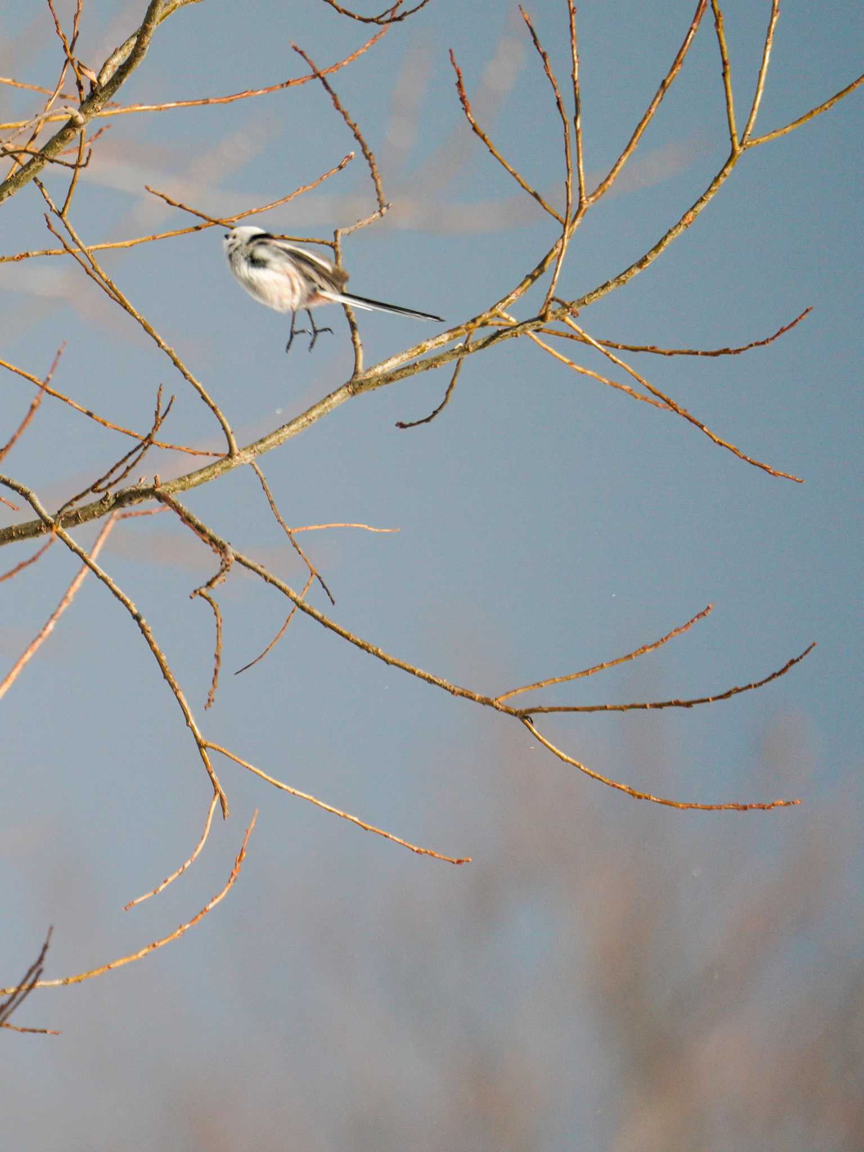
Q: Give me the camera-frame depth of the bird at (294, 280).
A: Around 1080 mm
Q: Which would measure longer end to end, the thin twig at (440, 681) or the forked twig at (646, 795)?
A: The thin twig
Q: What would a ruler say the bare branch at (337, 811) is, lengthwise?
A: Around 153 mm
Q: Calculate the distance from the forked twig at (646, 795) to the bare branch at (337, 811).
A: Around 166 mm
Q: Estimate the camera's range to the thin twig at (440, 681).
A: Around 881 mm
